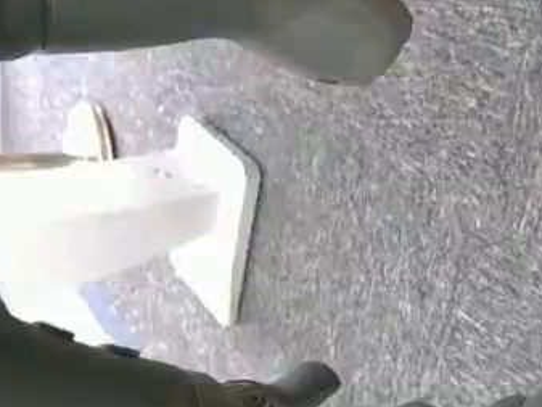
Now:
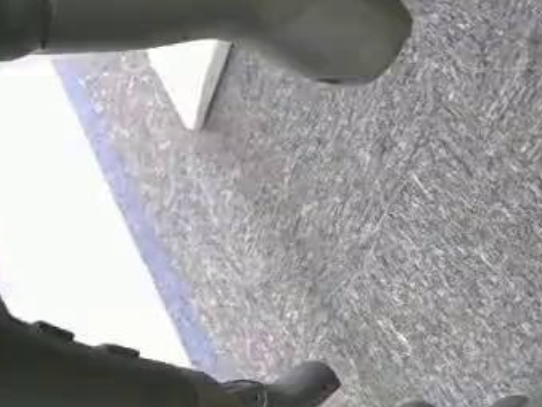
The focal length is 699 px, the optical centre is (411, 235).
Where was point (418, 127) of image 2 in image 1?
[453, 263]
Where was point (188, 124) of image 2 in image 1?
[223, 321]
